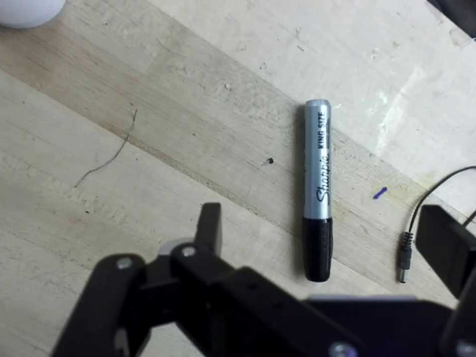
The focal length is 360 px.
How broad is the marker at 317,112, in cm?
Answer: 1.9 centimetres.
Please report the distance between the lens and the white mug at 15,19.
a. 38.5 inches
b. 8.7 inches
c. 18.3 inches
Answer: b
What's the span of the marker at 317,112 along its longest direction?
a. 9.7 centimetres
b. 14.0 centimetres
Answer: b
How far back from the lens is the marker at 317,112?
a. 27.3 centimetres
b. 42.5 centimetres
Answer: a
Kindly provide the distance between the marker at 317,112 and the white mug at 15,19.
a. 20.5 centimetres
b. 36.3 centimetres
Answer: a
